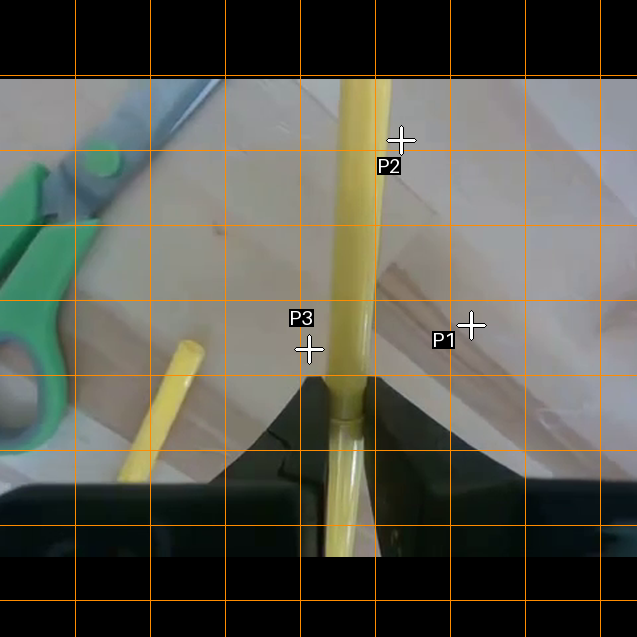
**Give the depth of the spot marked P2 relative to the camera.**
around 13.8 cm

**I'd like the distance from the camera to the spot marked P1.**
around 16.2 cm

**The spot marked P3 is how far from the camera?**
around 15.7 cm

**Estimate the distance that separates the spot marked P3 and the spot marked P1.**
around 6.1 cm

